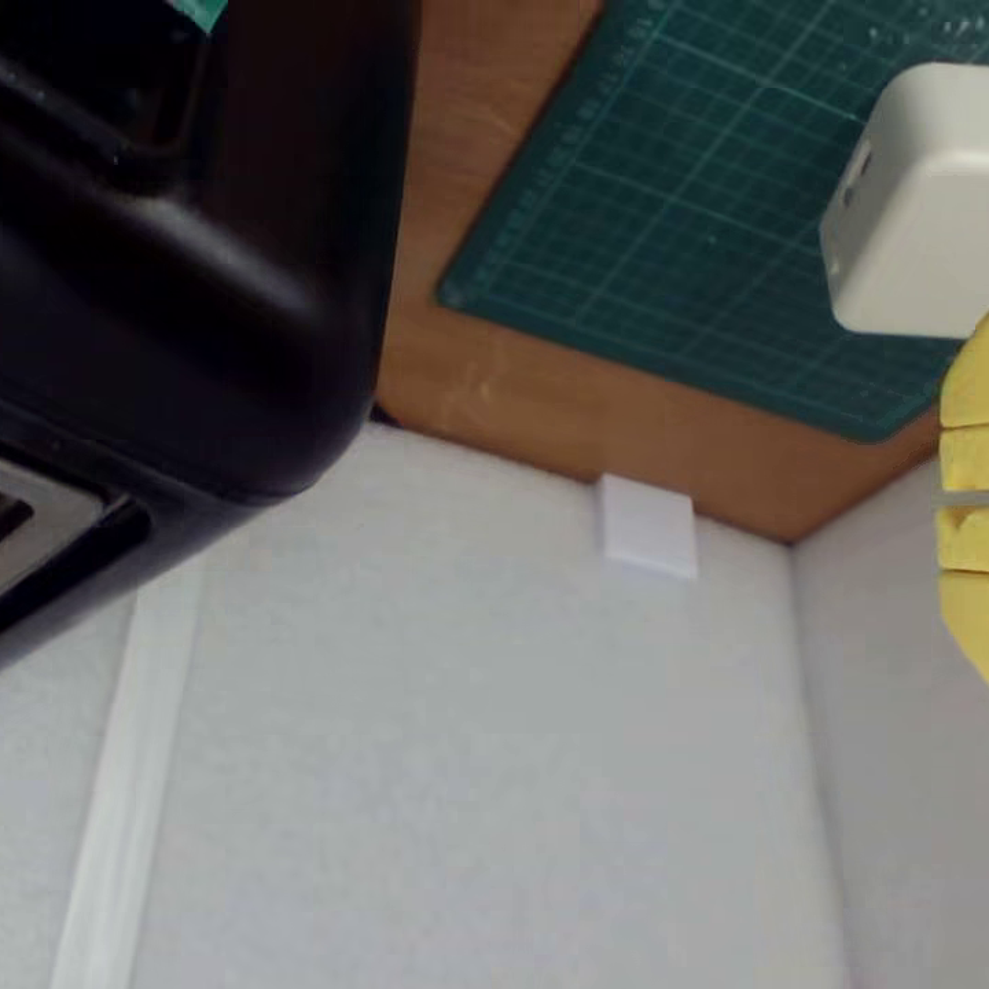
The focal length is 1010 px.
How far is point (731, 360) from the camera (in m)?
0.652
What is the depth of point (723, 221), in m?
0.560
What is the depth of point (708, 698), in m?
0.724
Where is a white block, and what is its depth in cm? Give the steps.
Position in the image: (644, 513)
Edge pixels: (600, 514), (694, 539)
Span in the image = √((694 − 600)² + (539 − 514)²) = 97 px
Actual span ≈ 7.6 cm
Distance from the camera = focal length × actual span / span in the image = 1010 × 7.6 / 97 = 79.1 cm
